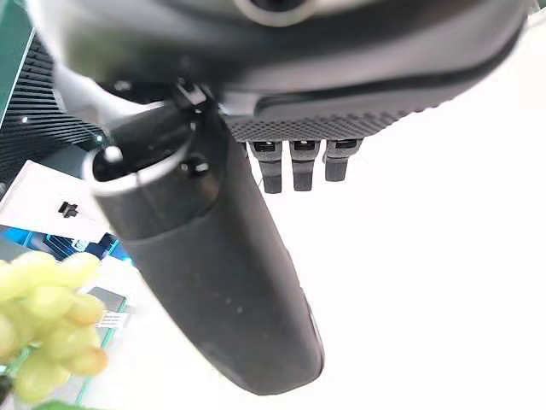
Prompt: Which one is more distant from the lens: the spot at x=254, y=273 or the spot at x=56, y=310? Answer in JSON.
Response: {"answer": "spot at x=56, y=310"}

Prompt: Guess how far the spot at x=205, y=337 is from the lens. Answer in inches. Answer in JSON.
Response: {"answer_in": 3.2}

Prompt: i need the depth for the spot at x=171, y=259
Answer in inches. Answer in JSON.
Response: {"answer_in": 2.5}

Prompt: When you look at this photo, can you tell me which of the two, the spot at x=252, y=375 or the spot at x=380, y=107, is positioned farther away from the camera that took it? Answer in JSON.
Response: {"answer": "spot at x=252, y=375"}

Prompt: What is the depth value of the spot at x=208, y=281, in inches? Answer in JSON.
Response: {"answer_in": 2.7}

